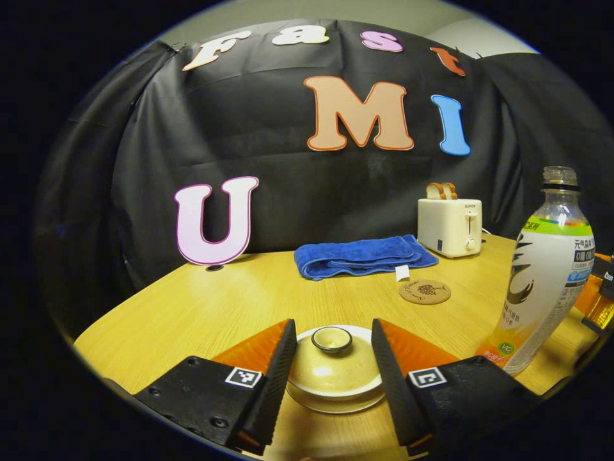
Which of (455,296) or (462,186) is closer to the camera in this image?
(455,296)

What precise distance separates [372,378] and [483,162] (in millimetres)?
910

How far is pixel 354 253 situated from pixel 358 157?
1.110ft

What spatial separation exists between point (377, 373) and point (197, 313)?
0.294 metres

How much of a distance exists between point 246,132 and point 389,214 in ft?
1.840

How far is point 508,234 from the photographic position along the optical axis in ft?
1.993

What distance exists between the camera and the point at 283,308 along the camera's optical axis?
29.7 cm

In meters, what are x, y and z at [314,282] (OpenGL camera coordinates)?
(0.014, -0.117, -0.392)

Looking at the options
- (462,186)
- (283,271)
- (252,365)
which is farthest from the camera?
(462,186)

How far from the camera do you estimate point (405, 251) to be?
452mm

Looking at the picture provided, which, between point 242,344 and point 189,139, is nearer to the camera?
point 242,344

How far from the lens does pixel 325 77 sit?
1.643 feet

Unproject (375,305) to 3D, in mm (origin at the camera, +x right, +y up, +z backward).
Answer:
(98, -126, -273)

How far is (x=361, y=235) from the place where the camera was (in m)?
0.644

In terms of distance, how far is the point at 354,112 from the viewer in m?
0.533

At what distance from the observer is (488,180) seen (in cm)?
56.7

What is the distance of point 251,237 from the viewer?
2.124 feet

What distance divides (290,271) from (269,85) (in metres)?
0.671

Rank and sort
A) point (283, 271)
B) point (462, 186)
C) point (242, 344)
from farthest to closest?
point (462, 186) → point (283, 271) → point (242, 344)

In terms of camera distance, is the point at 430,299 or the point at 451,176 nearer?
the point at 430,299

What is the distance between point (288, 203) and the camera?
626 millimetres

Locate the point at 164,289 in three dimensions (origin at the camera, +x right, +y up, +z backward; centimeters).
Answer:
(-33.4, -14.8, -36.9)

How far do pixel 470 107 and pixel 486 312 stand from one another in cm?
92.1
